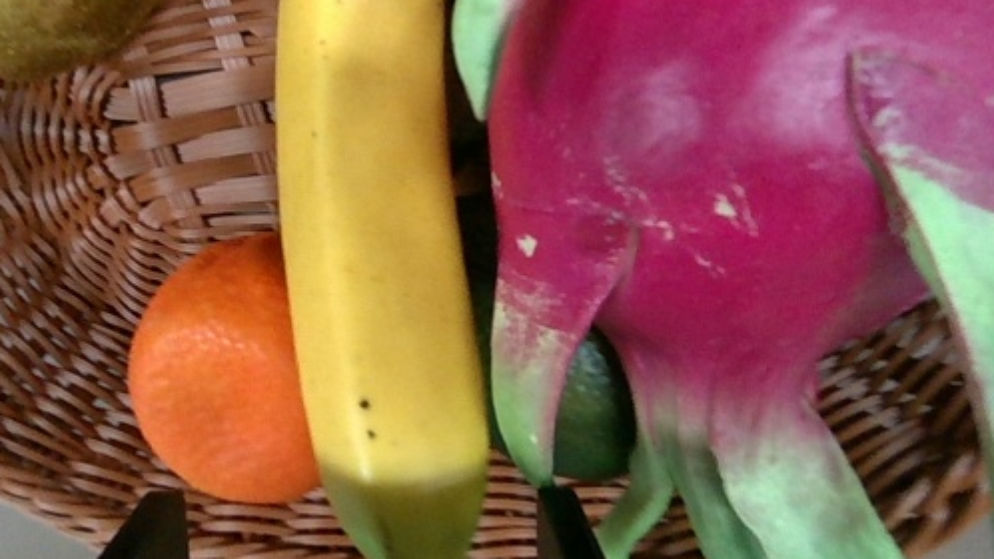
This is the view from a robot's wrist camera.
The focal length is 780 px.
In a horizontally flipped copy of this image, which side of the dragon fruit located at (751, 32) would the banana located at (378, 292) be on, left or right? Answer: Right.
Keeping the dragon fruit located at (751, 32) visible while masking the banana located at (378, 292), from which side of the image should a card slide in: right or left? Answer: Left.
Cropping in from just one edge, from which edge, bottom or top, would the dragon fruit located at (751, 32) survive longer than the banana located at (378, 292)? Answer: Bottom.
